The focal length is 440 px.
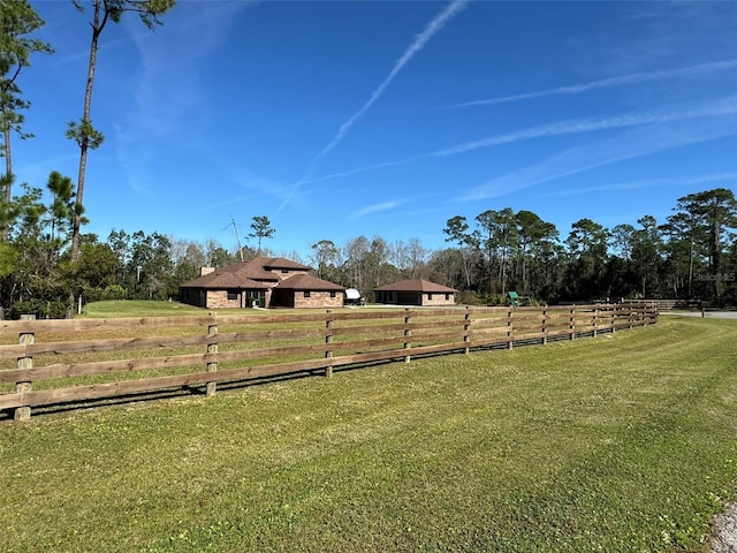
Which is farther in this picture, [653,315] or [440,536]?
[653,315]

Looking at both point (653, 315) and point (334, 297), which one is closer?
point (653, 315)

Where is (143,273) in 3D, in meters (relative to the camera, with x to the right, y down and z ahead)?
(-31.47, -0.40, 61.56)

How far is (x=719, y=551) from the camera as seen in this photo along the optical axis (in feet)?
9.66

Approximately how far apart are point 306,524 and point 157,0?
1696cm

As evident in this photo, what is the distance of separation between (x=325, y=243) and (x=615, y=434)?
2573 inches

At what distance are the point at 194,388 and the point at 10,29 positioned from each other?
49.1 feet

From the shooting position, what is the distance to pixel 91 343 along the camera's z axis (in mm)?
5191

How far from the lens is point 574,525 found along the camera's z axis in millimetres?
3141

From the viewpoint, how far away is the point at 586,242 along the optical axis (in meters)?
59.3

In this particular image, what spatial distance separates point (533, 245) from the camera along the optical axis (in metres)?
63.5

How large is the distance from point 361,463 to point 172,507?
1.63 meters

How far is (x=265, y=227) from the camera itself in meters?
71.0

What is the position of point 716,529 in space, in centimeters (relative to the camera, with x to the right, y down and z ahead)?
(253, 184, 320)

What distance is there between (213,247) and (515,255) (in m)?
47.9

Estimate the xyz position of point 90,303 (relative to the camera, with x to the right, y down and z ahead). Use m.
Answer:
(-22.08, 2.15, 34.97)

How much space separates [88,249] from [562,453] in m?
14.3

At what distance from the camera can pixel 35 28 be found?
15.0m

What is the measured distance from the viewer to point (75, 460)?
4.02 metres

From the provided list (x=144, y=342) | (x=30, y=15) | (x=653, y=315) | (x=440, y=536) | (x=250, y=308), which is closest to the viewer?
(x=440, y=536)

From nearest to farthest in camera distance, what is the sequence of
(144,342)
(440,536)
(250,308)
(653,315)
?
(440,536)
(144,342)
(653,315)
(250,308)

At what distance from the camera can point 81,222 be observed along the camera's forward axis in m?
14.0

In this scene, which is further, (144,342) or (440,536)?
(144,342)
